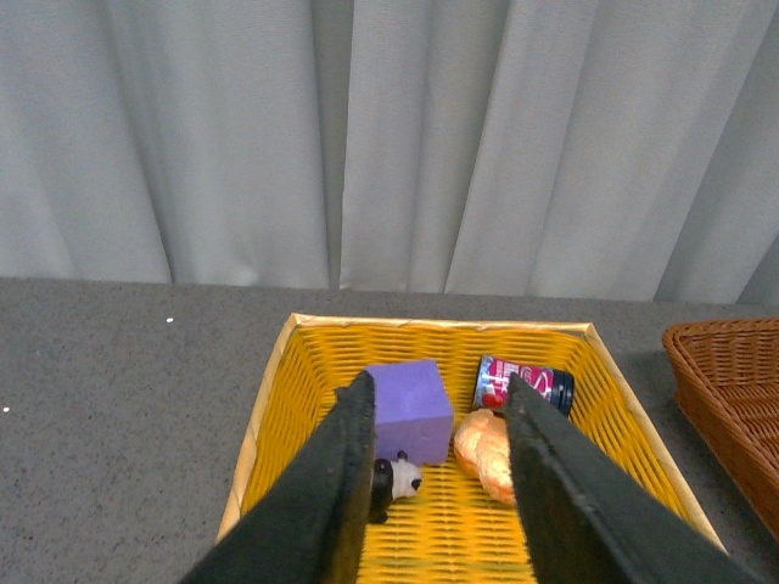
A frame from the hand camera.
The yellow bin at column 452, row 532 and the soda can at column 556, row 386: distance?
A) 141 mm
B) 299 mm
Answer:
A
